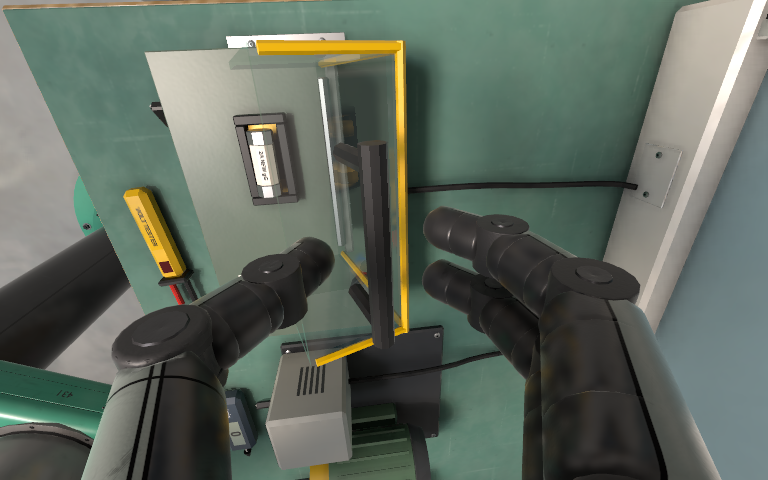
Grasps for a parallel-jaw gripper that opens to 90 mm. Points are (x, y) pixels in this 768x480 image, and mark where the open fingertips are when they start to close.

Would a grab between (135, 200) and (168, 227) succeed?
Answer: No

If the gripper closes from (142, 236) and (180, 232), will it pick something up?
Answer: Yes

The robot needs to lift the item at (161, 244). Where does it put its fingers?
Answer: [[126, 218], [197, 253]]

